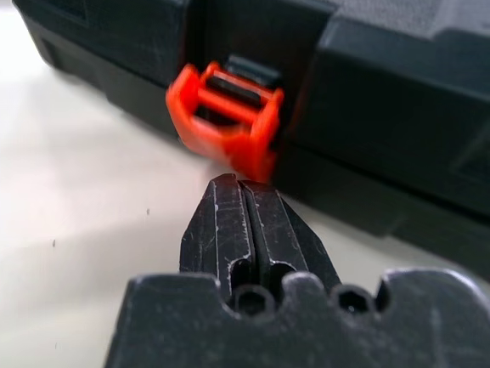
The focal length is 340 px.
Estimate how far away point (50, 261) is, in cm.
9.3
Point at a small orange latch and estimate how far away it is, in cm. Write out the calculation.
Location: (227, 115)
Opposite edges: (209, 157), (242, 78)
Apparent span = sqrt((242 - 209)**2 + (157 - 78)**2) = 86 px
Physical span ~ 2.2 cm
Depth = focal length * physical span / apparent span = 340 * 2.2 / 86 = 8.7 cm
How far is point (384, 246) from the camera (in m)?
0.101
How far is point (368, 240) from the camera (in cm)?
10.2
